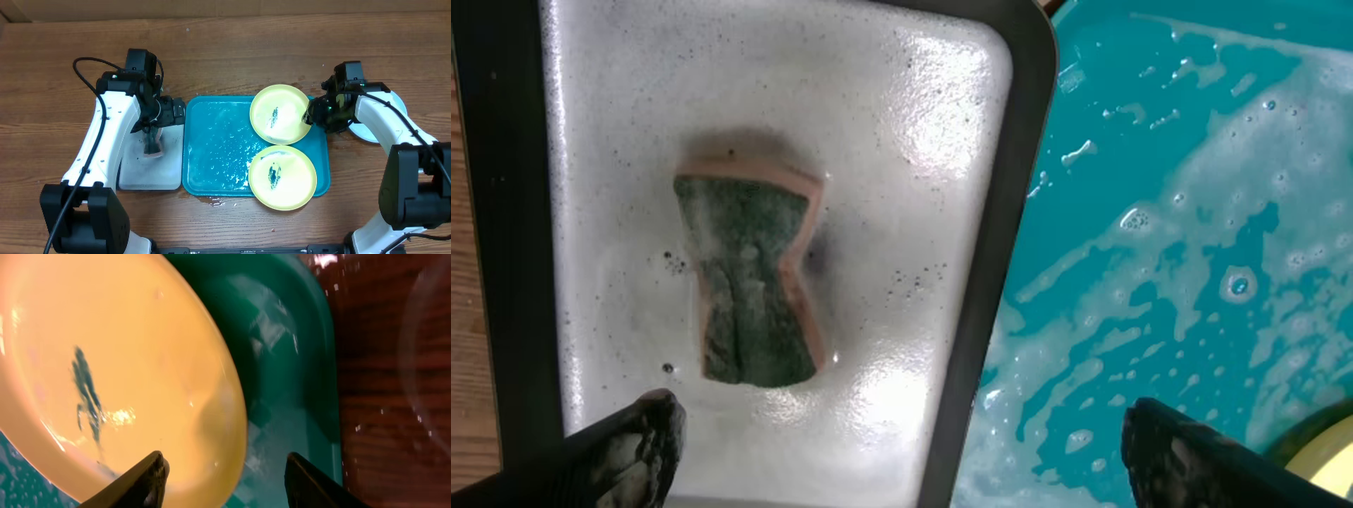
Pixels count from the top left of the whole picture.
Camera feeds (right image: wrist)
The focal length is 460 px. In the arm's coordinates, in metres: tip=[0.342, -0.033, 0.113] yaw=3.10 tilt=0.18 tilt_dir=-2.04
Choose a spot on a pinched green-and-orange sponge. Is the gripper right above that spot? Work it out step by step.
Pinched green-and-orange sponge: pixel (752, 275)
Going straight down, the gripper lands at: (883, 259)
Error right in the picture ~ -0.051 m
Error up in the picture ~ 0.001 m
Picture right, in the arm's axes = (cos(yaw), sin(yaw)) = (cos(3.10), sin(3.10)) = (-0.999, 0.042)
Picture up, in the arm's axes = (-sin(yaw), cos(yaw)) = (-0.042, -0.999)
Move = error right * picture right + error up * picture up = -0.051 * (-0.999, 0.042) + 0.001 * (-0.042, -0.999) = (0.051, -0.003) m
Goal = tip + move = (0.342, -0.033) + (0.051, -0.003) = (0.393, -0.036) m
Distance to move = sqrt(0.051**2 + (-0.003)**2) = 0.051 m
Lined up (within 0.02 m)? 0.051 >= 0.02, so no
